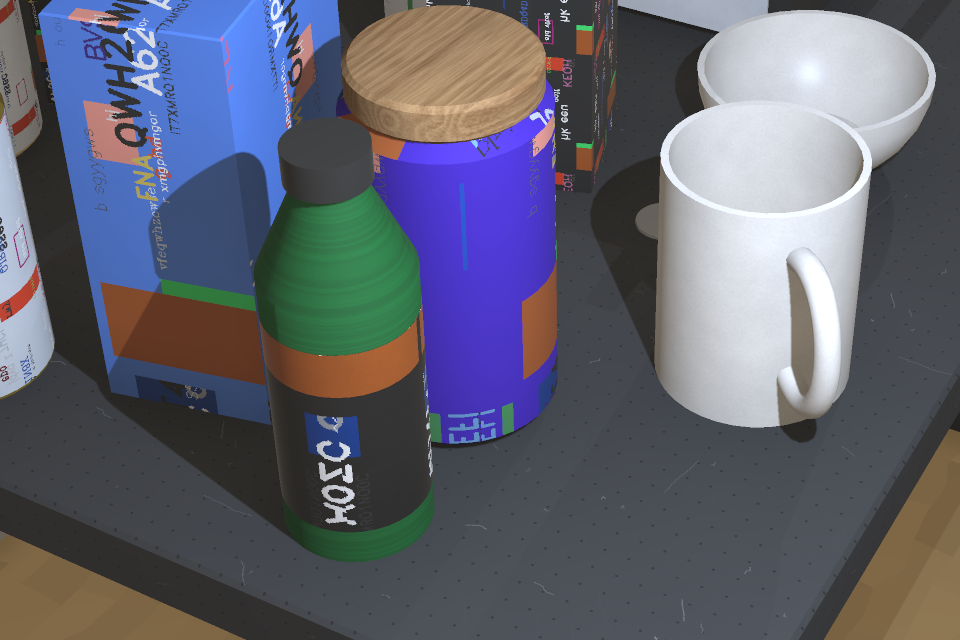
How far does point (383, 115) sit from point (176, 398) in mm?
170

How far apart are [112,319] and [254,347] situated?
0.059m

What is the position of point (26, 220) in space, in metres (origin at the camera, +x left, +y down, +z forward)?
(0.174, -0.038, 0.766)

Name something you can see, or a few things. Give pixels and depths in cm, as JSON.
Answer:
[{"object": "jar", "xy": [468, 202], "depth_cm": 68.3}, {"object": "mug", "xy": [759, 262], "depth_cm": 71.4}]

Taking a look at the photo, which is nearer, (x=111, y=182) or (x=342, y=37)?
(x=111, y=182)

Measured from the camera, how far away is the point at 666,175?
724 millimetres

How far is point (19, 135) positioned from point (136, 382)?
0.620ft

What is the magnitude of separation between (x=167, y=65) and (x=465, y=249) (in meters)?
0.120

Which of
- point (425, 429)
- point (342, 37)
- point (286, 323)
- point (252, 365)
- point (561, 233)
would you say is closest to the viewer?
point (286, 323)

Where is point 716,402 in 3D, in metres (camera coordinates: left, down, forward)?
(-0.090, 0.031, 0.760)

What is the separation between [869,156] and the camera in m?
0.729

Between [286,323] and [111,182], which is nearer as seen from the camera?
[286,323]

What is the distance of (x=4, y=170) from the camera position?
73.9 centimetres

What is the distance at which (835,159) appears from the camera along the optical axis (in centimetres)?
75.5

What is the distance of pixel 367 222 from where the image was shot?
2.103 feet

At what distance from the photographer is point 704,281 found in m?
0.729

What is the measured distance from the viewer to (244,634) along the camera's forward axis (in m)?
0.722

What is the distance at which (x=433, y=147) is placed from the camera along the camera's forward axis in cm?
67.4
